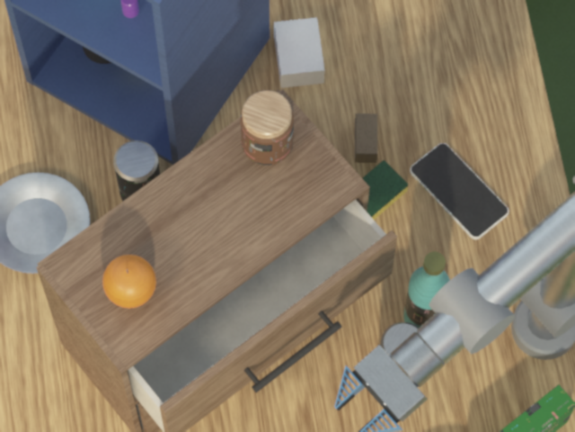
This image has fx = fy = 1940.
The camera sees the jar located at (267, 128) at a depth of 2.57 meters.
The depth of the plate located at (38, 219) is 2.98 meters.
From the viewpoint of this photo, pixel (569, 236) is 2.45 meters away.
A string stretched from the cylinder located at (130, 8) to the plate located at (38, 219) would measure 0.39 meters.
